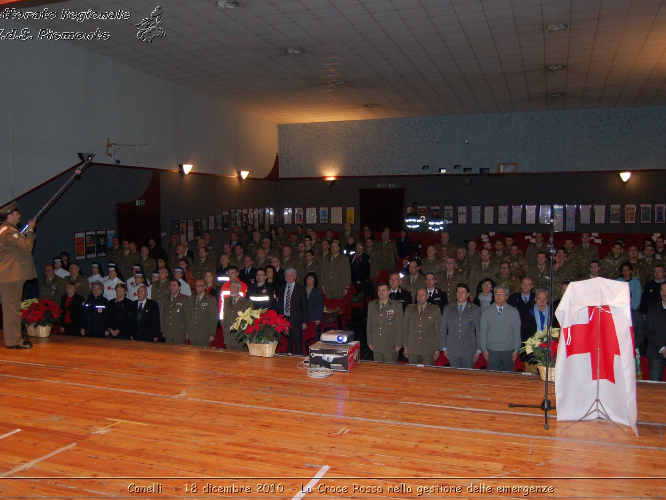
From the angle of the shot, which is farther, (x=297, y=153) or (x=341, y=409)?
(x=297, y=153)

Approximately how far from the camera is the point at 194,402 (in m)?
5.57

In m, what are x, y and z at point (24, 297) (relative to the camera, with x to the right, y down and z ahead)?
(-5.69, 0.87, 10.13)

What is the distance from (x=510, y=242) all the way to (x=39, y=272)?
33.7 ft

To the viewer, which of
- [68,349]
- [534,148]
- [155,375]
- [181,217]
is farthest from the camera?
[534,148]

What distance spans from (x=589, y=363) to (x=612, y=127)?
1476 cm

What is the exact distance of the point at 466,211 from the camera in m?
18.6

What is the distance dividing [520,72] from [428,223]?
22.7 feet

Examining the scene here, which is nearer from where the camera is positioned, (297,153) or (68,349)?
(68,349)

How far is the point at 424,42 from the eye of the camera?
10.8 m

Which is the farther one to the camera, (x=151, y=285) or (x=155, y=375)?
(x=151, y=285)

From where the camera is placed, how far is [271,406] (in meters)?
5.42

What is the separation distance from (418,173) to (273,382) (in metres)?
14.1

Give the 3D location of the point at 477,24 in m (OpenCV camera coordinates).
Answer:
(2.59, -4.05, 9.74)

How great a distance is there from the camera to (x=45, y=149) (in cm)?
1043

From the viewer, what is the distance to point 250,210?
18.5 m

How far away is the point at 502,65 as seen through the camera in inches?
490

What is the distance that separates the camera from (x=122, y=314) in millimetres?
8621

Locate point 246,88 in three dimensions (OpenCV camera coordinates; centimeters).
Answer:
(-233, -433, 1463)

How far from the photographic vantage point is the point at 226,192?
663 inches

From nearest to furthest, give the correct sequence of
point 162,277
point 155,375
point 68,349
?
point 155,375 < point 68,349 < point 162,277

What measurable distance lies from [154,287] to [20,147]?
3648mm

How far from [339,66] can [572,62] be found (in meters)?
5.24
